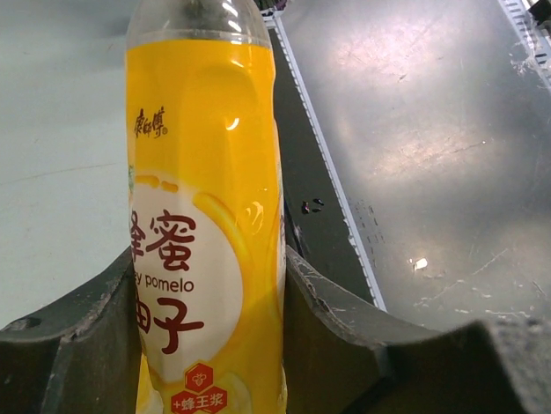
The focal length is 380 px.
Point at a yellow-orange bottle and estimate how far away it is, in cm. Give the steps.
Location: (204, 170)
Opposite edges: (130, 208), (282, 203)
Size in the image = √((282 - 130)² + (208 - 203)²) = 152 px
Actual size ≈ 4.2 cm
Depth = focal length × actual size / size in the image = 380 × 4.2 / 152 = 10.5 cm
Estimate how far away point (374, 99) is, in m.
0.460
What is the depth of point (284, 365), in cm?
11.7
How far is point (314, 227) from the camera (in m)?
0.398
